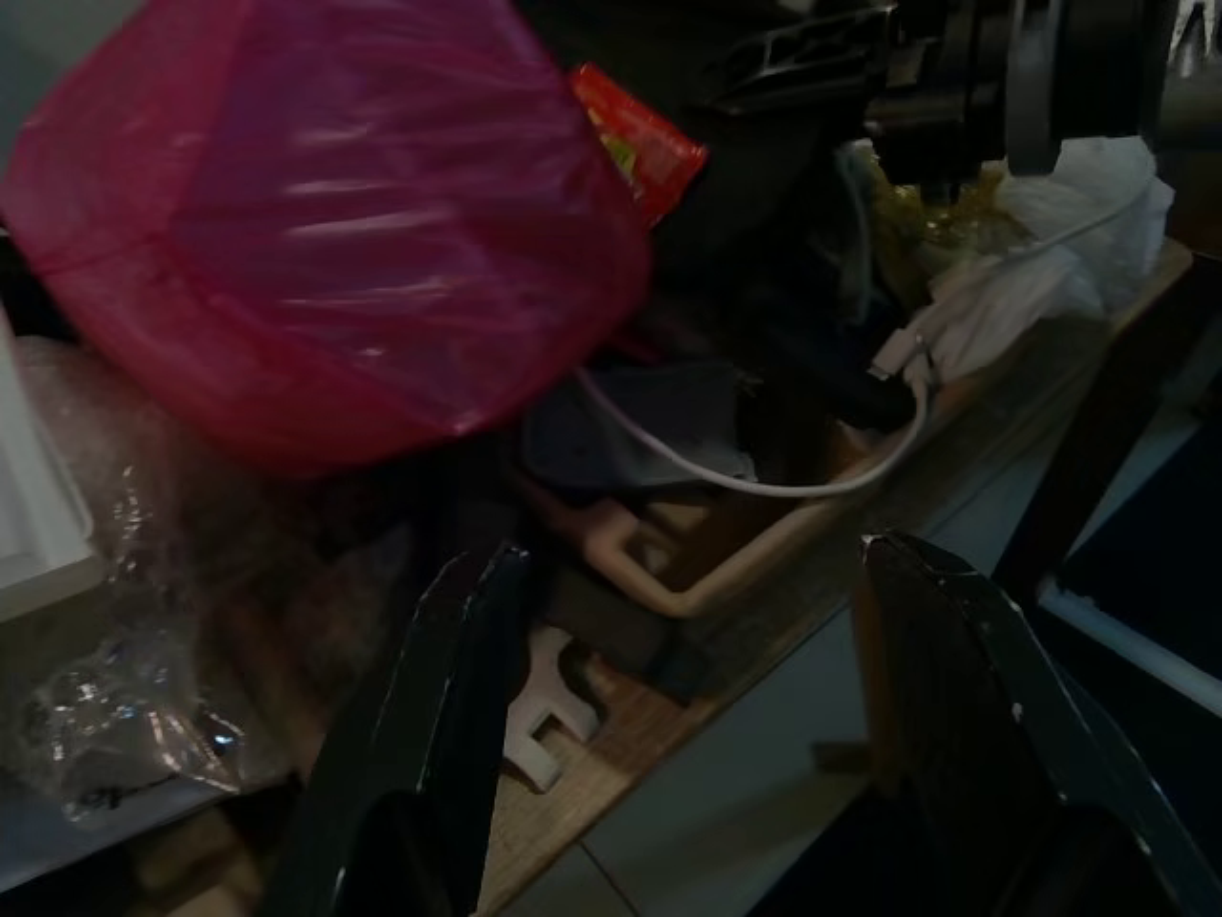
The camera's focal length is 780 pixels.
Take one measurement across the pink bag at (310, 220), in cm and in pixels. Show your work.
Physical size ≈ 13.8 cm
Edge pixels: (119, 365), (541, 48)
Apparent size = √((541 − 119)² + (365 − 48)²) = 528 px
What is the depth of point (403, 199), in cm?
18.6
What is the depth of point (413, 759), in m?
0.07
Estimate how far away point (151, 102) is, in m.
0.17
